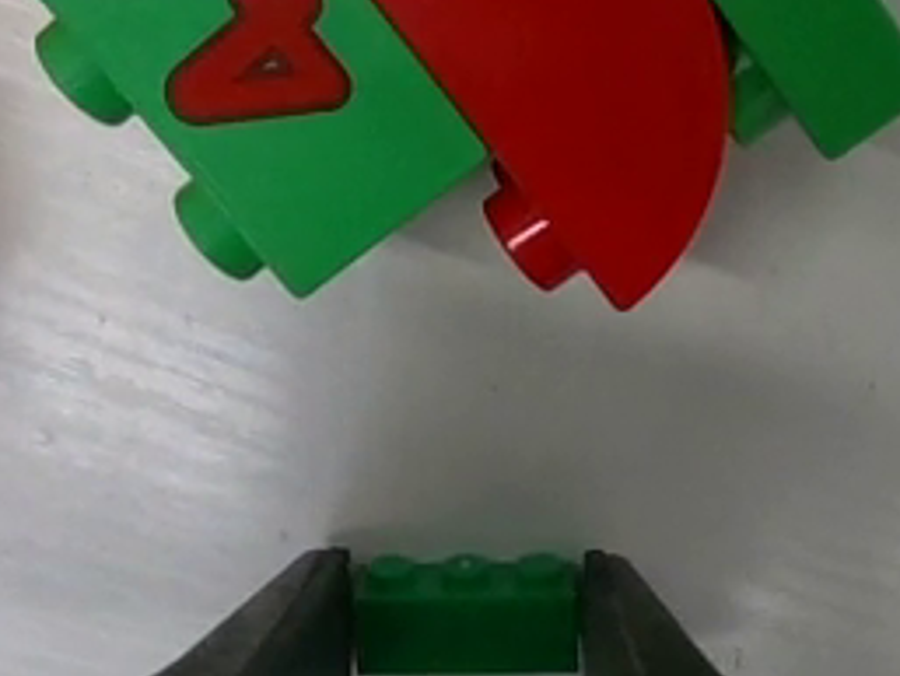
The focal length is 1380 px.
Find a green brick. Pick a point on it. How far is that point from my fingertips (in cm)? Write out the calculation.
Where the fingertips would meet: at (460, 590), depth ≈ 14.9 cm
Green brick: at (464, 614), depth ≈ 14.5 cm
Forward = object depth - fingertip depth = 14.5 - 14.9 = -0.4 cm
Right of the fingertips ≈ 0.1 cm
Down from the fingertips ≈ 0.2 cm
Distance = √(forward² + right² + down²) = √((-0.4)² + 0.1² + 0.2²) = 0.5 cm
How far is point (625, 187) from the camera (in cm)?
10.2
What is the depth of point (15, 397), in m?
0.14
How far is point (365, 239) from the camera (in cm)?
10.5
